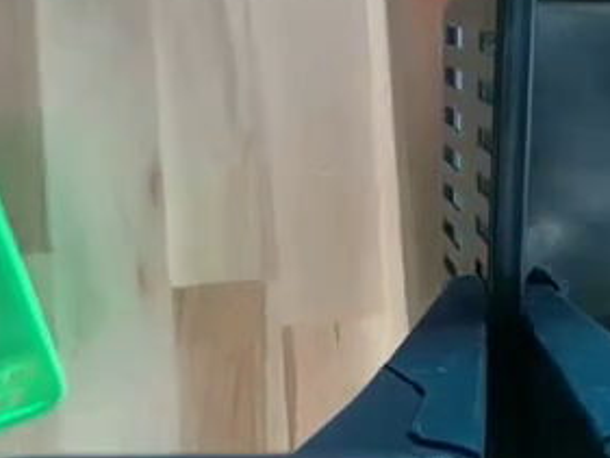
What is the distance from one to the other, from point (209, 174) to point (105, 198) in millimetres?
42

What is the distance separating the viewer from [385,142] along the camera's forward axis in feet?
1.042

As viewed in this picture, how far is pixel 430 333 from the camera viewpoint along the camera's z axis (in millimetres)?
83

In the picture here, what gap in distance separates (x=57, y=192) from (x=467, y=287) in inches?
9.30

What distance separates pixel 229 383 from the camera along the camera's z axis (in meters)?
0.314

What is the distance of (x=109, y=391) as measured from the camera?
307 mm

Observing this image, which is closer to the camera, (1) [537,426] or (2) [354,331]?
(1) [537,426]

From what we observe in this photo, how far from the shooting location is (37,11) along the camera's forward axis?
296 mm

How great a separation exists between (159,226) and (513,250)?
0.233 meters

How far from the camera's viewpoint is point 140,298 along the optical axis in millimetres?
307

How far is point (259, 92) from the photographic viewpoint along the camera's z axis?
30.9 cm

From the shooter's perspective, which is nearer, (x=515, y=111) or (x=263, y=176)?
(x=515, y=111)

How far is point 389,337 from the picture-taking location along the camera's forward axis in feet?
1.060

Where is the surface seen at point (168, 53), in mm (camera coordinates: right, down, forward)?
(-56, -74, 303)

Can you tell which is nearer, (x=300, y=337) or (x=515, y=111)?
(x=515, y=111)

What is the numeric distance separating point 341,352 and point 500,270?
235mm

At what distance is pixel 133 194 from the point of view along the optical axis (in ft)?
0.999

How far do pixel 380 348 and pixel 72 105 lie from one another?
0.547 feet

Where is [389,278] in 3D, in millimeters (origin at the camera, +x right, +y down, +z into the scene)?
(40, 23, 321)

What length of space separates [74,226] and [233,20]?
10.7cm

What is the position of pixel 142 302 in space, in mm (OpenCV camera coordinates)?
(-65, 30, 307)
